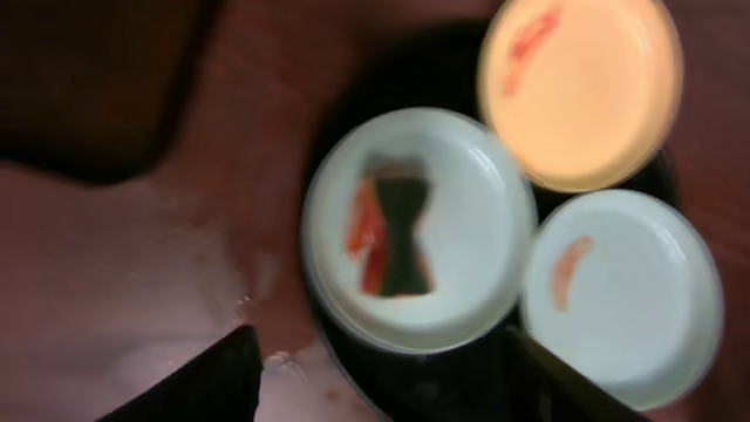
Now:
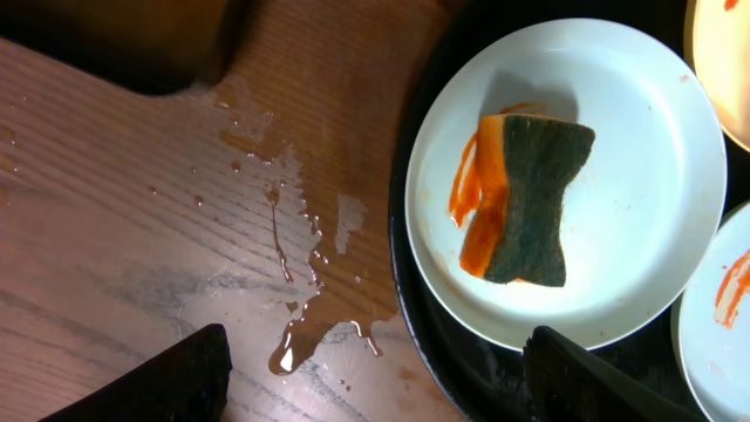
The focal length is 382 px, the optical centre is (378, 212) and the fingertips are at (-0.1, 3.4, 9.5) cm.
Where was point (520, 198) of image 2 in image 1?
[394, 234]
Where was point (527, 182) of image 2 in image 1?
[394, 221]
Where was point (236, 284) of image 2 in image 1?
[173, 338]
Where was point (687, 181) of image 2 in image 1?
[509, 209]
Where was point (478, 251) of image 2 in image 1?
[371, 276]
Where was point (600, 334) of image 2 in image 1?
[474, 331]
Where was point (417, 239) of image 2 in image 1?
[322, 277]
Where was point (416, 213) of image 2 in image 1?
[321, 257]
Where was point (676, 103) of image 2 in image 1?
[490, 159]
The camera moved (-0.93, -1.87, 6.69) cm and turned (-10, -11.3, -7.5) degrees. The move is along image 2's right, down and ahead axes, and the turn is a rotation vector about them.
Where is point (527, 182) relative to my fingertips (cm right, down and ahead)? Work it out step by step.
Match in image 1: (394, 221)
Lens distortion: small
Corrected for the turn = (394, 221) rotated by (10, 11.3, 7.5) degrees = (475, 160)
Disparity in x = 475 - 527 = -52 px
Pixels from centre = 475 - 378 = 97 px
Depth = (focal length * move right - pixels from centre * move ahead) / disparity = (382 * (-0.93) - 97 * 6.69) / (-52) = (-355.26 - 648.93) / (-52) = -1004.19 / (-52) = 19.3 cm
Right of the camera = (x - centre x) * depth / focal length = (527 - 378) * 19.3 / 382 = 7.5 cm
Down from the camera = (y - centre y) * depth / focal length = (182 - 212) * 19.3 / 382 = -1.5 cm
Offset = (right, down, depth) - fingertips = (7.5, -1.5, 19.3) - (-0.1, 3.4, 9.5) = (7.6, -4.9, 9.8) cm
Between the fingers? no
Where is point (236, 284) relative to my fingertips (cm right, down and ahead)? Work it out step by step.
Match in image 1: (173, 338)
Lens distortion: small
Corrected for the turn = (173, 338) rotated by (10, 11.3, 7.5) degrees = (258, 241)
Disparity in y = 241 - 284 = -43 px
Pixels from centre = 241 - 212 = 29 px
Depth = (focal length * move down - pixels from centre * move ahead) / disparity = (382 * (-1.87) - 29 * 6.69) / (-43) = (-714.34 - 194.01) / (-43) = -908.35 / (-43) = 21.1 cm
Right of the camera = (x - centre x) * depth / focal length = (236 - 378) * 21.1 / 382 = -7.8 cm
Down from the camera = (y - centre y) * depth / focal length = (284 - 212) * 21.1 / 382 = 4.0 cm
Offset = (right, down, depth) - fingertips = (-7.8, 4.0, 21.1) - (-0.1, 3.4, 9.5) = (-7.7, 0.6, 11.6) cm
Between the fingers? no
